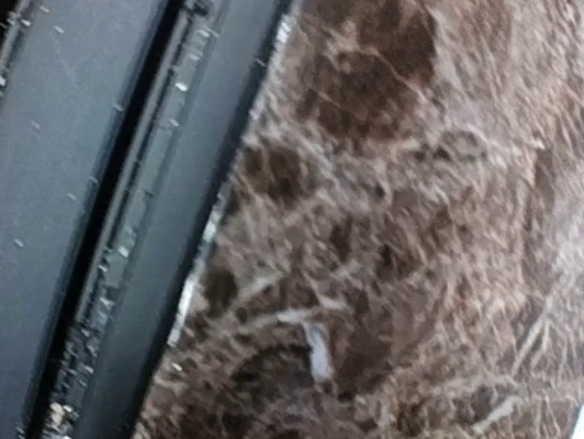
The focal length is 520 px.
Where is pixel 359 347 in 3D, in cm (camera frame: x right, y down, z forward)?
(1.2, 2.2, 9.0)

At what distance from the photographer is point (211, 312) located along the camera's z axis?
0.085 m

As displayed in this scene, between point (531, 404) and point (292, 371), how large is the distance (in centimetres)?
5.5

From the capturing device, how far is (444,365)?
0.310ft

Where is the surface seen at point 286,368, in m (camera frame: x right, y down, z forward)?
(-0.001, 0.026, 0.089)

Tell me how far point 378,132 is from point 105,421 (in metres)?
0.070

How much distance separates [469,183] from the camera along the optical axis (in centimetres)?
9.0

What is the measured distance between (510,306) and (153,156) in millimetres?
72

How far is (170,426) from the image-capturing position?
0.086 m

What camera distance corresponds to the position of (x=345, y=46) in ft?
0.273

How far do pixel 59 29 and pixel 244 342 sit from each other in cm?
6.1

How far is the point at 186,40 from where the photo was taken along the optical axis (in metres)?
0.080

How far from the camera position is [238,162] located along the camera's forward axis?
0.082 meters

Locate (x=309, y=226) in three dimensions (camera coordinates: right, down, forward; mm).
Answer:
(3, 1, 86)

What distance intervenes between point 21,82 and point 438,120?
0.070 m

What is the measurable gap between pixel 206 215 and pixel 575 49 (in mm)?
80

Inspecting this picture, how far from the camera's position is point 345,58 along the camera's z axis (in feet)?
0.274

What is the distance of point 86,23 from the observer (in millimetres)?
75
